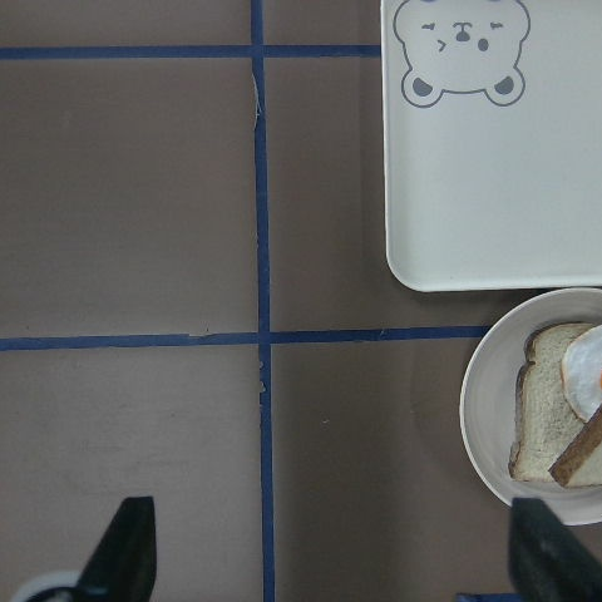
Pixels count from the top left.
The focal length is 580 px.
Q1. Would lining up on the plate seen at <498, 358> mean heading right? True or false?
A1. true

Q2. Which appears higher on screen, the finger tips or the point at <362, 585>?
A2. the finger tips

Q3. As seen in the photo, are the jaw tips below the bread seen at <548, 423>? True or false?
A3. true

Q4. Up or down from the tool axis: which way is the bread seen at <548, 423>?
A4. down

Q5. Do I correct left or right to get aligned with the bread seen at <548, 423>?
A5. right

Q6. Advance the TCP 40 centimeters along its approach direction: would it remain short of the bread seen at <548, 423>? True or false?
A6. false

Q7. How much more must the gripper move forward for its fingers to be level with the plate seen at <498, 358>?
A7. 33.8 centimeters

